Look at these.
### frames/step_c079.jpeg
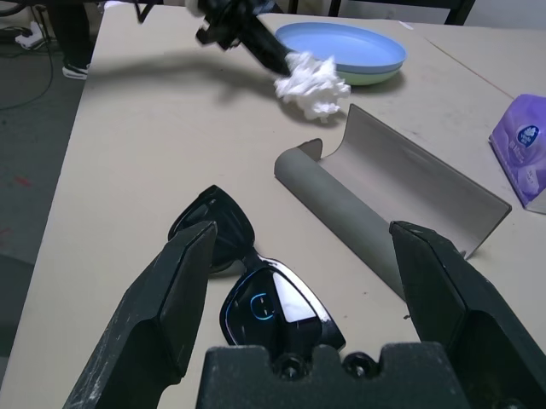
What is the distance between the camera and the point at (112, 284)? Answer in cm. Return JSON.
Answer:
{"estimate_cm": 19.4}
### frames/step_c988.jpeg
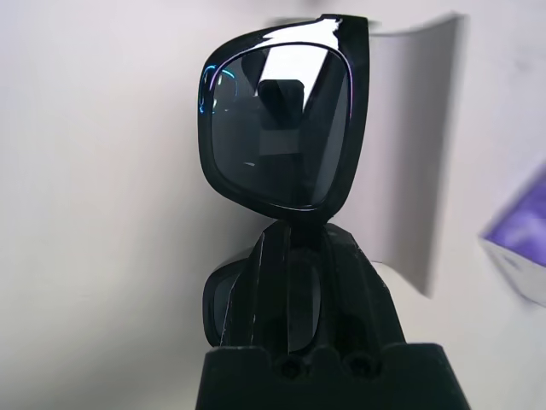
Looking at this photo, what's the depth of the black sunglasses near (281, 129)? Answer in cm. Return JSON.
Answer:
{"estimate_cm": 11.4}
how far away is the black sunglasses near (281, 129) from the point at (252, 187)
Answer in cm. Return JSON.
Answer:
{"estimate_cm": 2.2}
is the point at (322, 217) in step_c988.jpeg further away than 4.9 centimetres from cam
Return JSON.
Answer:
{"estimate": true}
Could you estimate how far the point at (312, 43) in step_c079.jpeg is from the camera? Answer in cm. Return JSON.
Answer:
{"estimate_cm": 50.7}
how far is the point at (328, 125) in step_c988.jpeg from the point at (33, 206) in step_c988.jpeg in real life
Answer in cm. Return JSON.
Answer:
{"estimate_cm": 14.9}
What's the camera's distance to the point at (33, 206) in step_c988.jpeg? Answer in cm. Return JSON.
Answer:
{"estimate_cm": 16.5}
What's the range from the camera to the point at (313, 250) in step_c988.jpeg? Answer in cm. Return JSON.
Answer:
{"estimate_cm": 12.5}
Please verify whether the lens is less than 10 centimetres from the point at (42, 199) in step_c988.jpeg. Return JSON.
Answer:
{"estimate": false}
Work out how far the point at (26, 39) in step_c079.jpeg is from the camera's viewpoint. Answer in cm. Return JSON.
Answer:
{"estimate_cm": 201.5}
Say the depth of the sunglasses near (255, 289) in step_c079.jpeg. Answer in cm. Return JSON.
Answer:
{"estimate_cm": 19.0}
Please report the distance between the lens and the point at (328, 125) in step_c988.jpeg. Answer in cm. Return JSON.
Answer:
{"estimate_cm": 11.4}
